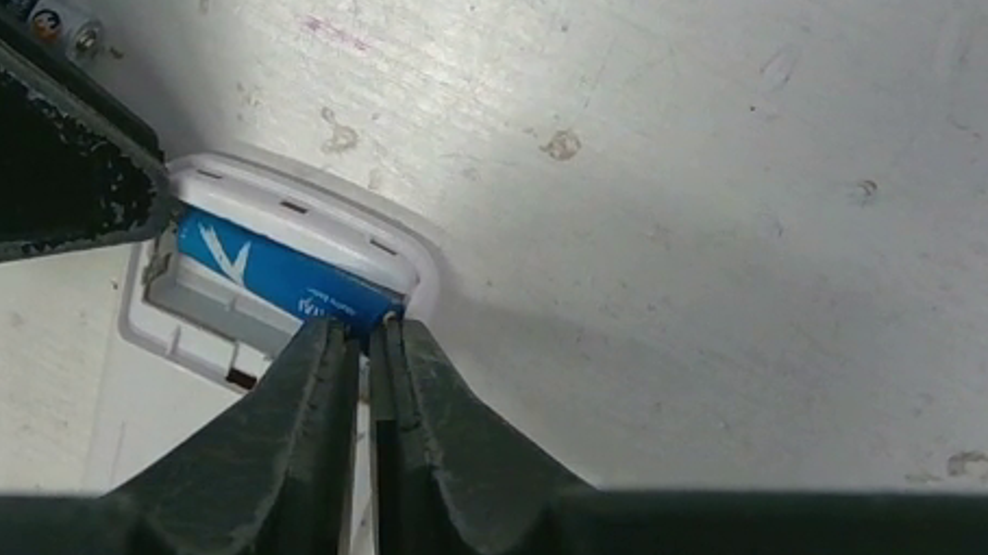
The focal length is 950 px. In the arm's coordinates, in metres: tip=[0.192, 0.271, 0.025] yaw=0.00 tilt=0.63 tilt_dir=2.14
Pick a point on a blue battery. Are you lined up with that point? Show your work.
Blue battery: at (294, 281)
Going straight down, the gripper lands at: (374, 316)
Error right in the image ≈ -0.015 m
Error up in the image ≈ 0.004 m
Image right, in the arm's axes = (cos(yaw), sin(yaw)) = (cos(0.00), sin(0.00)) = (1.000, 0.000)
Image up, in the arm's axes = (-sin(yaw), cos(yaw)) = (0.000, 1.000)
Move = error right × image right + error up × image up = -0.015 × (1.000, 0.000) + 0.004 × (0.000, 1.000) = (-0.015, 0.004) m
Target = tip + move = (0.192, 0.271) + (-0.015, 0.004) = (0.177, 0.275) m
Length of the move = √((-0.015)² + 0.004²) = 0.016 m
Lined up (within 0.02 m)? 0.016 < 0.02, so yes
